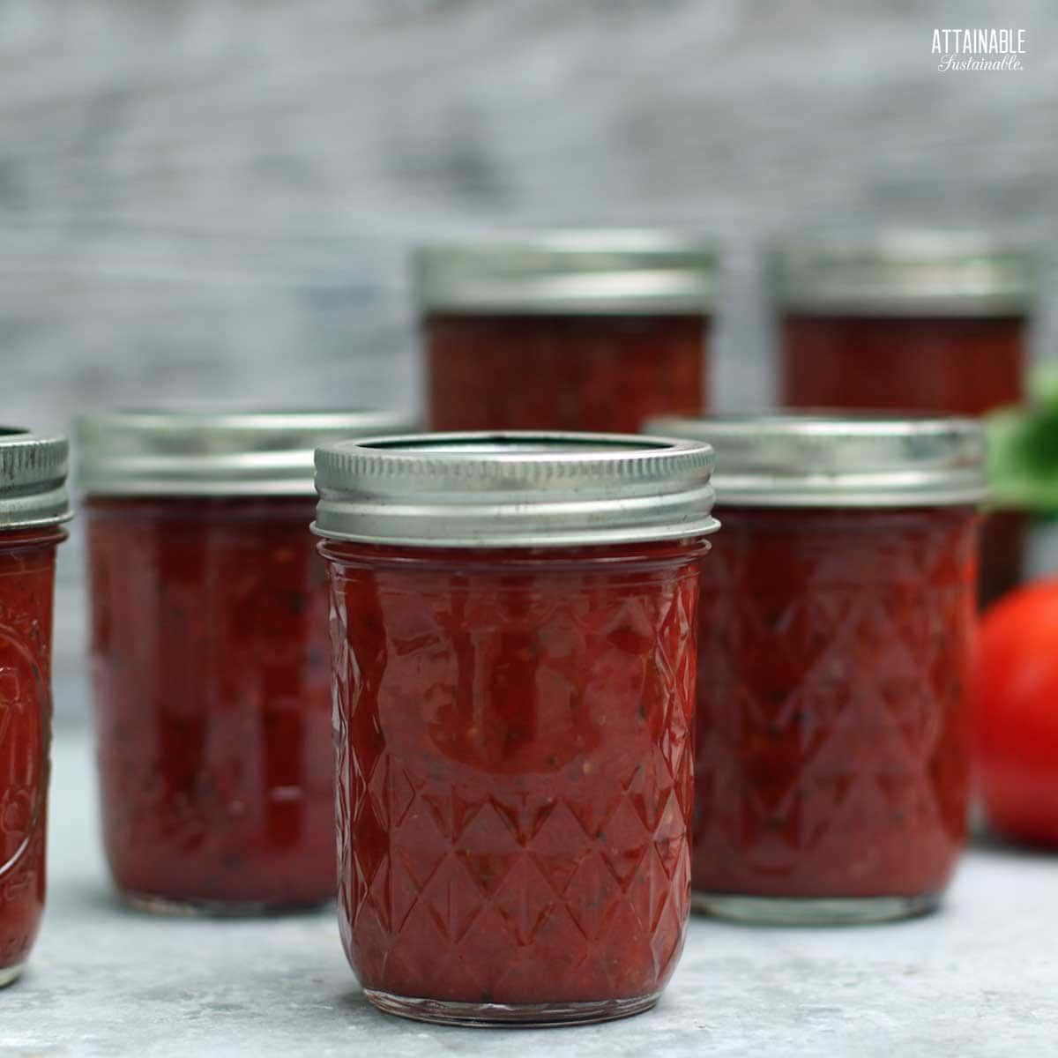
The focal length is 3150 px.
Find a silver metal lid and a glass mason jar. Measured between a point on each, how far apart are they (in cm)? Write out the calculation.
Silver metal lid: at (513, 488), depth ~ 55.7 cm
Glass mason jar: at (514, 716), depth ~ 56.0 cm
Difference in the image plane ~ 4.1 cm
Depth difference = 56.0 - 55.7 = 0.3 cm
Straight-line distance = sqrt(difference in the image plane**2 + depth difference**2) = sqrt(4.1**2 + 0.3**2) = 4.1 cm
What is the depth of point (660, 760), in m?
0.576
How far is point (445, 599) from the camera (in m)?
0.560
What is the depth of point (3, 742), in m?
0.586
